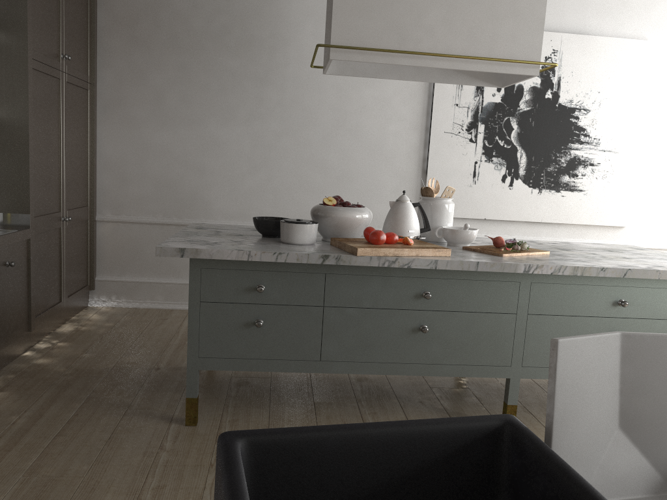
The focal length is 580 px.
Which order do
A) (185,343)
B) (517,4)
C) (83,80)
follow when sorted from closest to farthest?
(517,4) < (185,343) < (83,80)

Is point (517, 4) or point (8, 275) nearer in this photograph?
point (517, 4)

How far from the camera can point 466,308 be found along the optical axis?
230 centimetres

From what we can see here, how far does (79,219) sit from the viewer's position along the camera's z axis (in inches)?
144

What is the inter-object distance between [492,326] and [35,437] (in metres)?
1.78

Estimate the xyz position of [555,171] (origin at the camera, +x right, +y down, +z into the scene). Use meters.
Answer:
(1.59, -0.56, 4.13)

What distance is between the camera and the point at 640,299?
2365mm

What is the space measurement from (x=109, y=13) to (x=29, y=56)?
1.13 metres

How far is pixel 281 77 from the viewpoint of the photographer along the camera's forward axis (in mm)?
3907

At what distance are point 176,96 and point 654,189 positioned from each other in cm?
349

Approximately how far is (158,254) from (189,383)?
21.2 inches

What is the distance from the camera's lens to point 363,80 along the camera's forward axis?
3.96 metres

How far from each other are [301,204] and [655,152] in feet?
8.56

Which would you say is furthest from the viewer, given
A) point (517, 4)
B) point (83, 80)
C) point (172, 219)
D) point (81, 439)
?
point (172, 219)

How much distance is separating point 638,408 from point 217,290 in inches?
58.5

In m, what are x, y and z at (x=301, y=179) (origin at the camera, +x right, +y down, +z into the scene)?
(-0.22, -0.49, 4.02)

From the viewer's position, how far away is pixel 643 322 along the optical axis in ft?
7.81

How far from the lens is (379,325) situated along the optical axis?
2282mm

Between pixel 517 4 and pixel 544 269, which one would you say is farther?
pixel 517 4

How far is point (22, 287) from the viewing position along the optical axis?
286 cm

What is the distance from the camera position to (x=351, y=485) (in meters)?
1.01

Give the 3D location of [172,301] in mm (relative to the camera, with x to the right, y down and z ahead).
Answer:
(-1127, 357, 4037)

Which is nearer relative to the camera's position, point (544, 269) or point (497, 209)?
point (544, 269)
